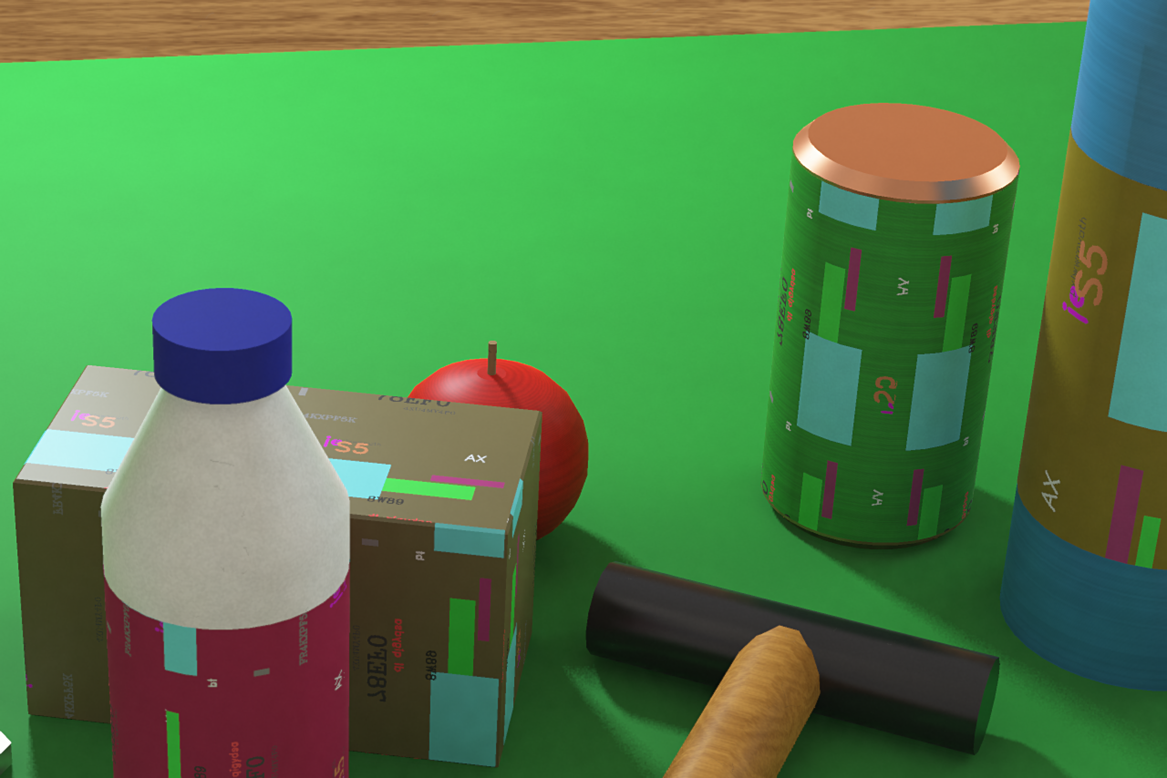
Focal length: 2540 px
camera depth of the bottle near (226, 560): 22 in.
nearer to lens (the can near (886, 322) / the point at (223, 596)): The point at (223, 596).
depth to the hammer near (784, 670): 26 in.
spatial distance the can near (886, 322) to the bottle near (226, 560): 10 in.
